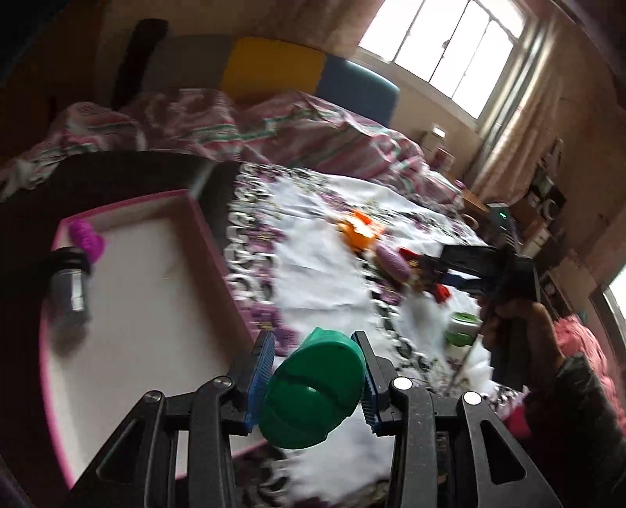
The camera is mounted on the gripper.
If I'm looking through this camera, how far away is the spot at pixel (118, 206), in inches? Reply in plain English.
Answer:
That's 8.7 in.
how much farther is the spot at pixel (148, 112) compared to the spot at pixel (205, 193)
Report lengths in inches. Reply in plain English.
Answer:
Around 7.0 in, I think.
With the spot at pixel (301, 262) as zero, what's the depth of the spot at pixel (380, 115), in inches? Reply in plain English.
Answer:
It's 22.4 in deeper.
distance from the spot at pixel (205, 193) to the spot at pixel (148, 112), in inches? Reply in plain English.
Answer:
Around 22.6 in, point to point.
Tell me the distance from the camera to the spot at pixel (184, 237). Report lengths in inches. Reply in plain English.
Answer:
It's 10.1 in away.
Is the spot at pixel (263, 288) less than 20 in away from where the picture was taken?
Answer:
Yes.
